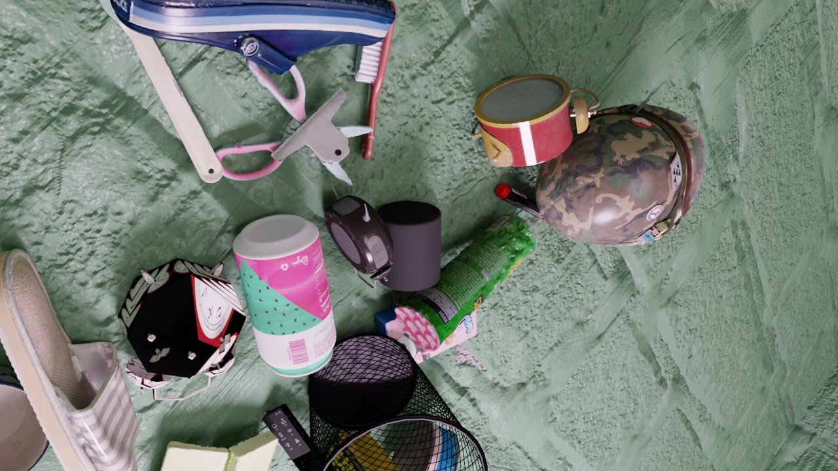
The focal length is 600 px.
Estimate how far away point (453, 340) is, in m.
0.82
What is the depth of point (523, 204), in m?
0.88
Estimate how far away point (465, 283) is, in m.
0.76
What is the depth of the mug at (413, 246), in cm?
74.9
